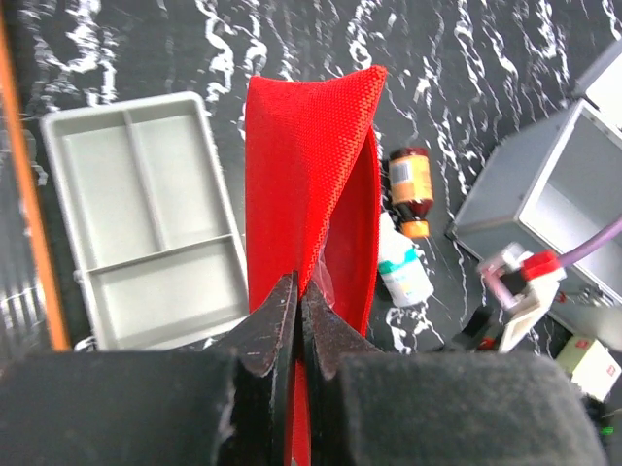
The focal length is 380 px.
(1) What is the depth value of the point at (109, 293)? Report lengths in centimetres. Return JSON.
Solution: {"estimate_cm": 36.5}
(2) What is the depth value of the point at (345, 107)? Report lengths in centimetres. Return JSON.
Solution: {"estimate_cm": 11.9}
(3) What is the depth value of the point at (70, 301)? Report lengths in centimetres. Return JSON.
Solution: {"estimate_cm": 35.8}
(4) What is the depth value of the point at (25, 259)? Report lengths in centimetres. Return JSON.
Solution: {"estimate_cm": 35.1}
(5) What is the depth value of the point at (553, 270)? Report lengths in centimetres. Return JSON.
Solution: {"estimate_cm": 22.5}
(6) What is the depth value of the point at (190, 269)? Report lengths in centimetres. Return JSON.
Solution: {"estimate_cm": 38.6}
